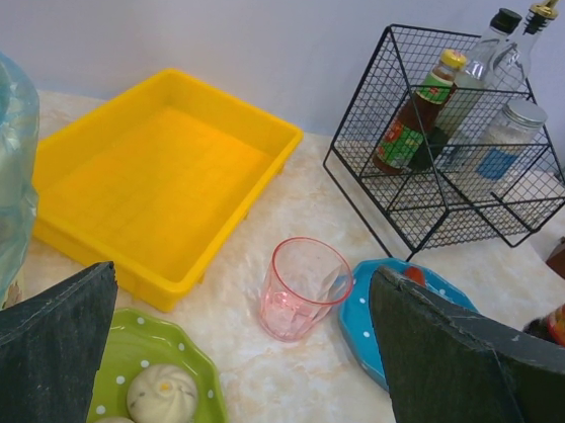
[request] If a hook dragged the bottle at (402, 139) horizontally until it reached the nearer side edge of the picture, would it move right or left?
[reply] Right
[request] To push the green plate at (149, 340) off the farther of the photo's left and right edges, which side of it do I poke, left or right?
[reply] Left
[request] Suppose the picture is rotated 270 degrees clockwise. Is the green plate at (149, 340) then in the bottom or top half?
[reply] Bottom
